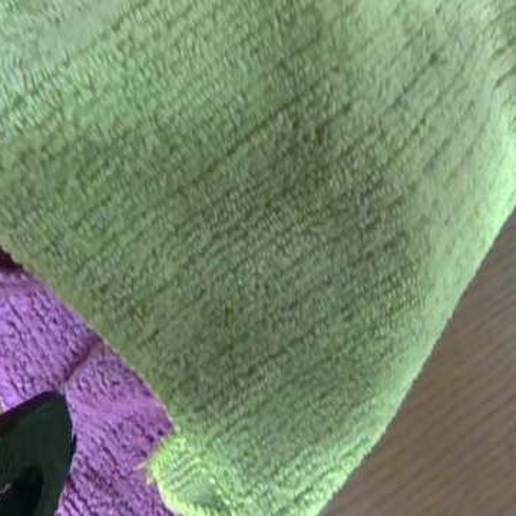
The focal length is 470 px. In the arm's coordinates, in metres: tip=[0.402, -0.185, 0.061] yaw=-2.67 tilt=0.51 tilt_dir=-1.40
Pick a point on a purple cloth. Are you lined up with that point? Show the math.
Purple cloth: at (40, 351)
Spot straight below the gripper: (281, 412)
Error right in the picture ≈ -0.069 m
Error up in the picture ≈ 0.007 m
Picture right, in the arm's axes = (cos(yaw), sin(yaw)) = (cos(-2.67), sin(-2.67)) = (-0.891, -0.454)
Picture up, in the arm's axes = (-sin(yaw), cos(yaw)) = (0.454, -0.891)
Move = error right × picture right + error up × picture up = -0.069 × (-0.891, -0.454) + 0.007 × (0.454, -0.891) = (0.065, 0.025) m
New position = tip + move = (0.402, -0.185) + (0.065, 0.025) = (0.467, -0.160) m
Length of the move = √(0.065² + 0.025²) = 0.070 m
Lined up (within 0.02 m)? 0.070 ≥ 0.02, so no
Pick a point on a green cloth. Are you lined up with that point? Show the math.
Green cloth: at (247, 165)
Spot straight below the gripper: (281, 412)
Error right in the picture ≈ -0.009 m
Error up in the picture ≈ 0.055 m
Picture right, in the arm's axes = (cos(yaw), sin(yaw)) = (cos(-2.67), sin(-2.67)) = (-0.891, -0.454)
Picture up, in the arm's axes = (-sin(yaw), cos(yaw)) = (0.454, -0.891)
Move = error right × picture right + error up × picture up = -0.009 × (-0.891, -0.454) + 0.055 × (0.454, -0.891) = (0.033, -0.045) m
New position = tip + move = (0.402, -0.185) + (0.033, -0.045) = (0.435, -0.230) m
Length of the move = √(0.033² + (-0.045)²) = 0.056 m
Lined up (within 0.02 m)? 0.056 ≥ 0.02, so no
